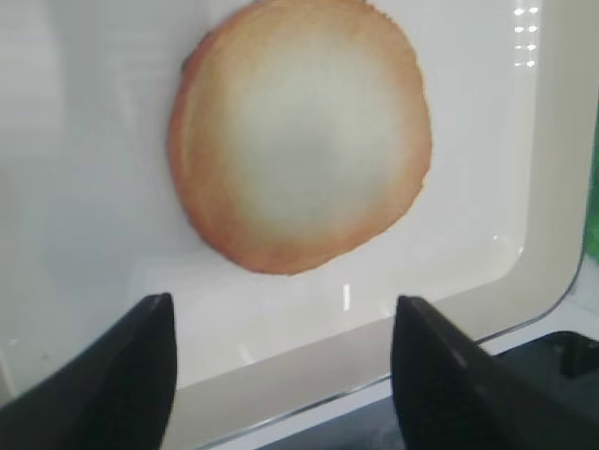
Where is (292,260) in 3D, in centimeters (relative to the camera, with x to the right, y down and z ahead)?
(-0.2, 1.2, 18.6)

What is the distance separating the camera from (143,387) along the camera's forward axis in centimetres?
9.8

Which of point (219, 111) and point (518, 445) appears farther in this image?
point (219, 111)

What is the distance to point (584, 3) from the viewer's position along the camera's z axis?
0.205m

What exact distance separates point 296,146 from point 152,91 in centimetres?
4.9

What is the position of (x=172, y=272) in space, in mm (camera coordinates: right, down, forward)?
(-45, 17, 190)

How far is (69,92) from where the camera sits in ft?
0.508

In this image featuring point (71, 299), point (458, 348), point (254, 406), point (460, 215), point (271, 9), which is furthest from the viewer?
point (460, 215)

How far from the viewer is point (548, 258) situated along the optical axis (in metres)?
0.251

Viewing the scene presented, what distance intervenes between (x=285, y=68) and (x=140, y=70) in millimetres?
45

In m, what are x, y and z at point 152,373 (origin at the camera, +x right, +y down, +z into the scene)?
(-0.028, 0.028, 0.102)

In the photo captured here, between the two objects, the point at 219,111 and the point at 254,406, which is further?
the point at 254,406

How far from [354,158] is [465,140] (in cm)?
6.6

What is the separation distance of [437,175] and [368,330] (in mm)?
72

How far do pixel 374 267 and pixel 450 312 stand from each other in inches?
1.80

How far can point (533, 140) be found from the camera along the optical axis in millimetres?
239

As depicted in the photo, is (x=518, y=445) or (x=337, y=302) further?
(x=337, y=302)

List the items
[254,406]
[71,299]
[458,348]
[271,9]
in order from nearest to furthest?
[458,348], [271,9], [71,299], [254,406]

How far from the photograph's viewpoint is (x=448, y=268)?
0.802ft

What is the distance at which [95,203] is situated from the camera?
6.67 inches

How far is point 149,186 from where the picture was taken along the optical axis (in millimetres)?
175

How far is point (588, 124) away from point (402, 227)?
85 millimetres

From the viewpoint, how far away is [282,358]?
221 mm
